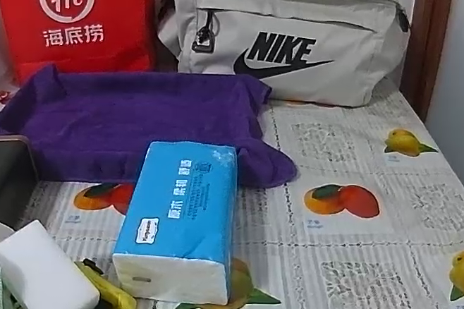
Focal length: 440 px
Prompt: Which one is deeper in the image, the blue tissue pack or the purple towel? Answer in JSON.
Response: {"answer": "purple towel"}

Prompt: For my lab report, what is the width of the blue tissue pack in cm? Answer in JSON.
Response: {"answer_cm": 8.8}

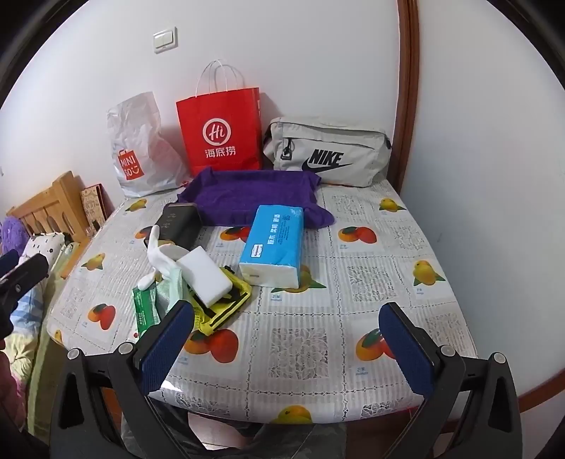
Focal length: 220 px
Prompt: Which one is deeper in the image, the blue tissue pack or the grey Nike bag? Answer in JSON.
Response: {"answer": "grey Nike bag"}

